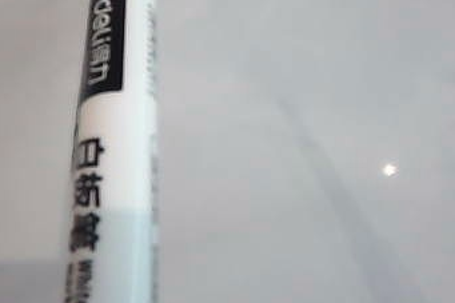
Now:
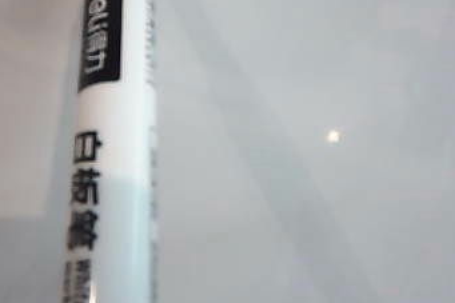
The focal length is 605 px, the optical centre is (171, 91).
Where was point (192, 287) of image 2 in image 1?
out of view
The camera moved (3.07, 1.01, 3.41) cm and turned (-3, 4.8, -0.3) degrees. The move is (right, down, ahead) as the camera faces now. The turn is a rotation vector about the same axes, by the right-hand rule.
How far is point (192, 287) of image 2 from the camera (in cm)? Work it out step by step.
Match in image 1: out of view, so can't triangulate
Depth by eye ≈ 19.4 cm
